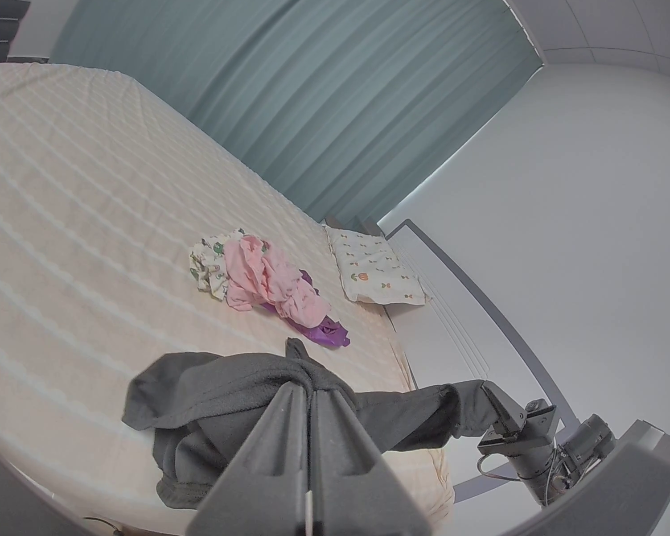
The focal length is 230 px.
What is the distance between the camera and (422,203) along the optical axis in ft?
5.324

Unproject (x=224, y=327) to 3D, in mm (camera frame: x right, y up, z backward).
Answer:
(-212, -116, -411)

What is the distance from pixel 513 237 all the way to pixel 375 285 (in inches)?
27.30

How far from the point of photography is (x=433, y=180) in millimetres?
1674

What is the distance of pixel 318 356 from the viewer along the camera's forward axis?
0.580m

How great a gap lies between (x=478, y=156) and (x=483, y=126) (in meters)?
0.430

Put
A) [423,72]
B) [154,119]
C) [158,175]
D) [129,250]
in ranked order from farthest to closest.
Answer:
[423,72] → [154,119] → [158,175] → [129,250]

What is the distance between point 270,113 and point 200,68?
59.7 centimetres

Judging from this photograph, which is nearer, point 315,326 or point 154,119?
point 315,326

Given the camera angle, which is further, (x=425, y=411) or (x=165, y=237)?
(x=165, y=237)

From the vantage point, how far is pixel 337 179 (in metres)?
1.705

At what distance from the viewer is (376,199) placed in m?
1.847

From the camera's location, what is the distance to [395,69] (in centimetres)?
129.7

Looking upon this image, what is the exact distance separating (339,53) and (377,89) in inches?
14.19

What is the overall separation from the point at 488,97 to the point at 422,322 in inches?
73.64

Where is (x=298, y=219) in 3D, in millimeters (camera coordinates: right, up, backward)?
(-196, 266, -1246)

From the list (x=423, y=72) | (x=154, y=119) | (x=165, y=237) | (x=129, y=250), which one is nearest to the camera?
(x=129, y=250)

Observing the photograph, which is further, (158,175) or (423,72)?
(423,72)

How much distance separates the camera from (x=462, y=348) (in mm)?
830

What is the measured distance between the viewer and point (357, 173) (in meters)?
1.699

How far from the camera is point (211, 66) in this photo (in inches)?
42.74

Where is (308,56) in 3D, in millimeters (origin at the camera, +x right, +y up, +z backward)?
(-132, 1395, -1185)

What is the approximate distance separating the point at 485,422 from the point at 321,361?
43.3 centimetres
